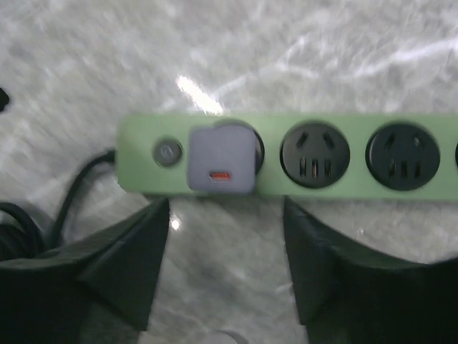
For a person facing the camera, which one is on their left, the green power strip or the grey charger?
The grey charger
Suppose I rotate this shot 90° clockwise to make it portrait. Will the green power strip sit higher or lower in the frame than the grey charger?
Higher
